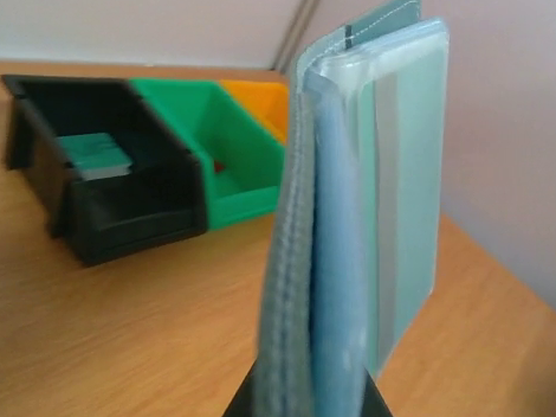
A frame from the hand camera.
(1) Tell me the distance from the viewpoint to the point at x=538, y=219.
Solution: 68.4 cm
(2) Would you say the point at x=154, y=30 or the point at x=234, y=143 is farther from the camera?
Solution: The point at x=154, y=30
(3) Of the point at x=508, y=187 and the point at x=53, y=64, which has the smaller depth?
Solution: The point at x=53, y=64
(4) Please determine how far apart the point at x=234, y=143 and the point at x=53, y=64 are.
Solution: 26.5 cm
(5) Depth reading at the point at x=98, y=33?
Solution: 65.0 cm
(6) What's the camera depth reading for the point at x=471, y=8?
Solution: 69.2 cm
